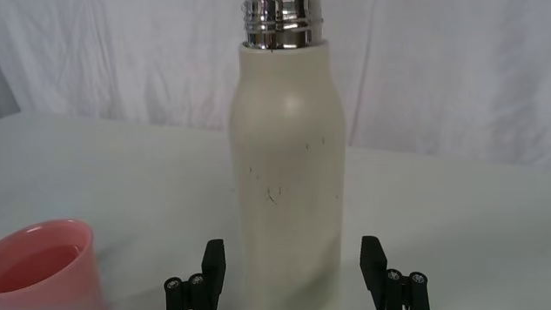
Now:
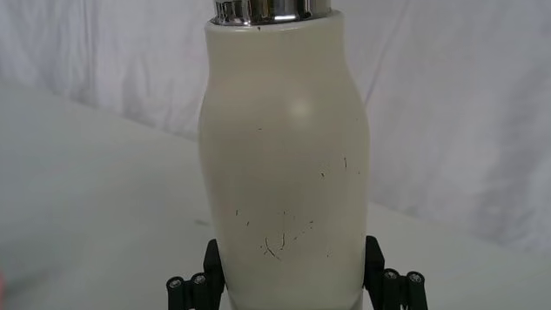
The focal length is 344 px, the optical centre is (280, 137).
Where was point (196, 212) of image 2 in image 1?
[232, 185]
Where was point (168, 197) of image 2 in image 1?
[205, 177]
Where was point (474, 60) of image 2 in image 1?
[457, 0]
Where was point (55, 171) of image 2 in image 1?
[104, 174]
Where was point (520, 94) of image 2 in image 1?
[507, 22]
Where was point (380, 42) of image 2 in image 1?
[368, 3]
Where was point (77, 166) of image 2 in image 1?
[122, 167]
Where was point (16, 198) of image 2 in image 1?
[78, 199]
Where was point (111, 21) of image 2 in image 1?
[124, 40]
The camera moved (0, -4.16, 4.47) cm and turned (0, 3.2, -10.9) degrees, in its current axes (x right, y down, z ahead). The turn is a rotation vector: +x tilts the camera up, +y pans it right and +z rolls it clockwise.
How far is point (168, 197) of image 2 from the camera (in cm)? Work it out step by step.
Match in image 1: (205, 177)
Lens distortion: small
Corrected for the turn = (205, 177) rotated by (0, -3.2, 10.9) degrees = (178, 161)
Shift in y = 161 - 197 = -36 px
Pixels from centre = 161 - 137 = 24 px
Depth = (focal length · move down - pixels from centre · move ahead) / shift = (344 · (-4.16) - 24 · 4.47) / (-36) = (-1431.04 - 107.28) / (-36) = -1538.32 / (-36) = 42.7 cm
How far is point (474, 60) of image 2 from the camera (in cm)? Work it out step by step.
Match in image 1: (457, 0)
Lens distortion: small
Corrected for the turn = (457, 0) rotated by (0, -3.2, 10.9) degrees = (455, 37)
Shift in y = 37 - 60 = -23 px
Pixels from centre = 37 - 137 = -100 px
Depth = (focal length · move down - pixels from centre · move ahead) / shift = (344 · (-4.16) - (-100) · 4.47) / (-23) = (-1431.04 - (-447)) / (-23) = -984.04 / (-23) = 42.8 cm
